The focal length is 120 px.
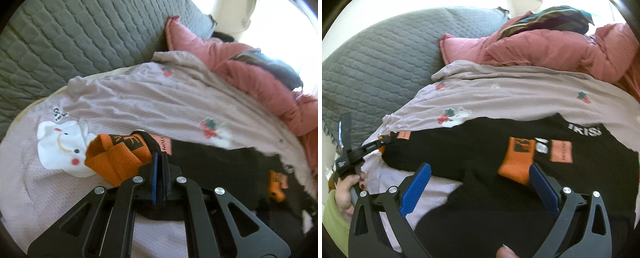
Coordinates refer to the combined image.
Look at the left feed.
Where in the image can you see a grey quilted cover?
(60,39)

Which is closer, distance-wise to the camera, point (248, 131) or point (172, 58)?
point (248, 131)

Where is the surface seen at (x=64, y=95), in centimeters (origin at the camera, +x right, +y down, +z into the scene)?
(-21.5, -7.0, 21.0)

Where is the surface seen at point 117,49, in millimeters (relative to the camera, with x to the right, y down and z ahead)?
(-145, -272, 353)

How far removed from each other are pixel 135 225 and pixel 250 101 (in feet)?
1.862

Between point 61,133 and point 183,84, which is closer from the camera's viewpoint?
point 61,133

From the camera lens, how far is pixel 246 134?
28.8 cm

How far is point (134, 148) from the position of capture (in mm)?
119

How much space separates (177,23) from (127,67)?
1.379 feet

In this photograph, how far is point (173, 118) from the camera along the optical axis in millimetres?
252

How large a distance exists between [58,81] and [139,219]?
35.6cm

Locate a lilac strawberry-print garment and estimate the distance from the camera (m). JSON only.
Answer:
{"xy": [159, 103], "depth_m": 0.267}

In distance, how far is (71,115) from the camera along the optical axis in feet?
0.616

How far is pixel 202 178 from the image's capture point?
6.57 inches

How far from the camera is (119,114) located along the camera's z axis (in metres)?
0.221

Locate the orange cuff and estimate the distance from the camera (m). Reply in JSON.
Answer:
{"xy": [111, 159], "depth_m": 0.110}

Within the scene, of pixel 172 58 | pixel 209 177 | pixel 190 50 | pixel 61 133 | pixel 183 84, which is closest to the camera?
pixel 61 133

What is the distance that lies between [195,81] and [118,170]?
0.413 metres

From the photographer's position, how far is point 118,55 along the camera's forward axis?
14.54 inches

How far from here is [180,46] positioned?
1.563 ft

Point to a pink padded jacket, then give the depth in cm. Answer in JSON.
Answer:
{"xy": [248, 65], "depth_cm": 38.9}
